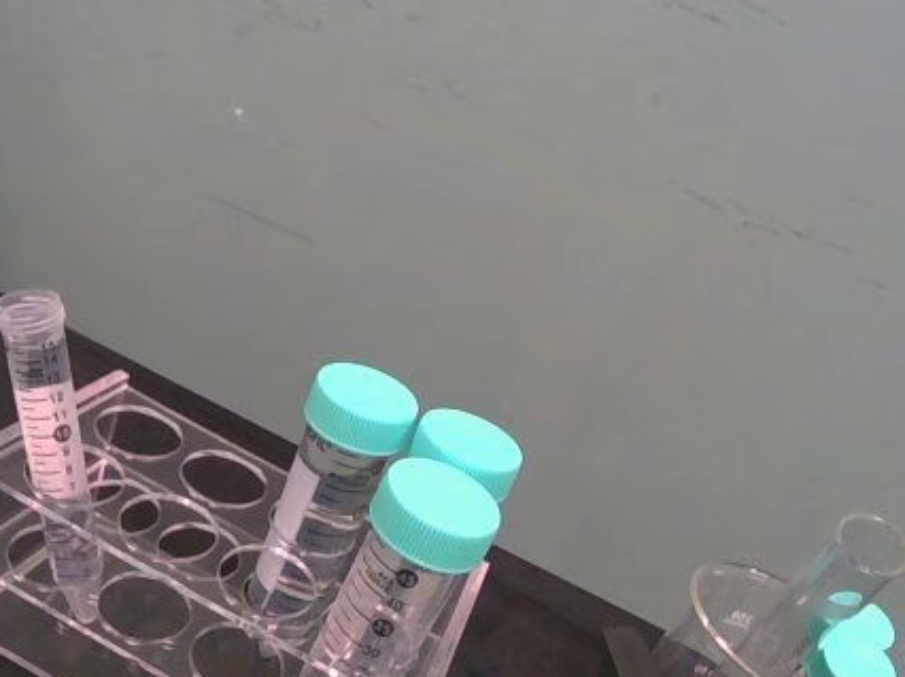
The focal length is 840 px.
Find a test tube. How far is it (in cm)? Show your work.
Position in the image: (30, 315)
Edges: (26, 460), (82, 451)
Size in pixels = √((82 - 26)² + (460 - 451)²) = 57 px
Real size ≈ 1.6 cm
Distance from the camera = focal length · real size / size in pixels = 840 · 1.6 / 57 = 23.6 cm
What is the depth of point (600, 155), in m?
0.68
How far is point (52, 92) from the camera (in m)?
0.81
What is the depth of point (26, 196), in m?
0.85
